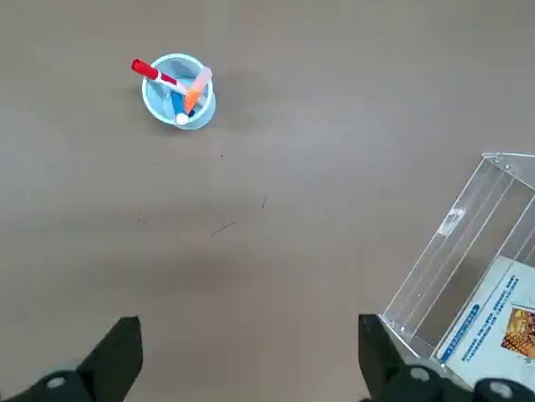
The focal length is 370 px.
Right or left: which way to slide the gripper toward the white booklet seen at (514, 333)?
right
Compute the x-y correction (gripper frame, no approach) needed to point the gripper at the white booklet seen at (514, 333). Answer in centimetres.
right: 29.9 centimetres, down: 15.4 centimetres
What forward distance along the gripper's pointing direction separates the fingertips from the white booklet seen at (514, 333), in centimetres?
approximately 27.1 centimetres
